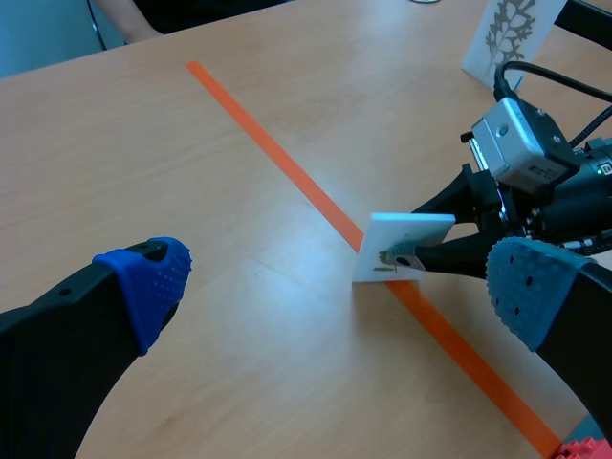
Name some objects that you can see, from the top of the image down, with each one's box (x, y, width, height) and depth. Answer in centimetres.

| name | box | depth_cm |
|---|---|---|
| white card holder | [462, 0, 104, 89] | 47.4 |
| white card holder | [353, 213, 102, 69] | 26.6 |

